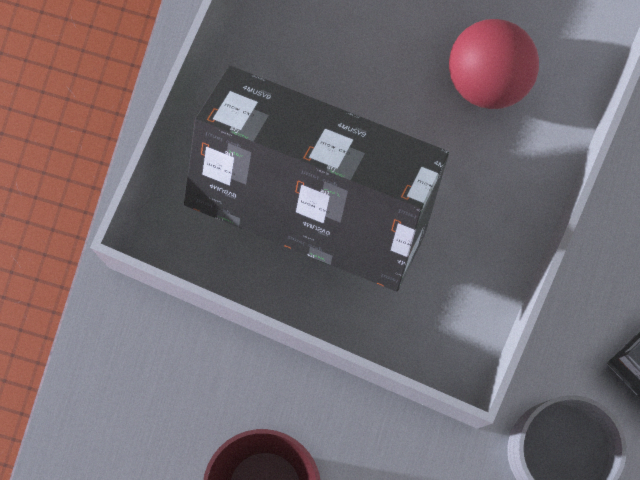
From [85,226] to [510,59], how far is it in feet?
2.574

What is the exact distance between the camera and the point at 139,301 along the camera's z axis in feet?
4.501

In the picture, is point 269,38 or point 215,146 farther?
point 269,38

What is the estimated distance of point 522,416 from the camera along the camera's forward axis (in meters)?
1.344

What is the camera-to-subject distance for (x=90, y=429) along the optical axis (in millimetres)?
1359

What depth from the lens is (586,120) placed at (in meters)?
1.388

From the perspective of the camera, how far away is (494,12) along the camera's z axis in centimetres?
139.9

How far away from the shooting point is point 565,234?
1258mm

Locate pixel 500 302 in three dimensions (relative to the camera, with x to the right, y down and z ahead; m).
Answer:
(0.135, 0.047, 1.370)

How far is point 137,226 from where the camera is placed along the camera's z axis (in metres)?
1.376

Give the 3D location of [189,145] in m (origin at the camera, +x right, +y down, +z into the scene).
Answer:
(-0.099, -0.071, 1.385)

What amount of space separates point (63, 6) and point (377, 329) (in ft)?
2.647

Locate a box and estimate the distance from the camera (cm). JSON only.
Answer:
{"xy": [313, 177], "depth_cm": 123.0}

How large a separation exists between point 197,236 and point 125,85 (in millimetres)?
674

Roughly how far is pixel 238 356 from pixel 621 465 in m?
0.294

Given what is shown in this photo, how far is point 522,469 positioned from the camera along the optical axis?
1.283m
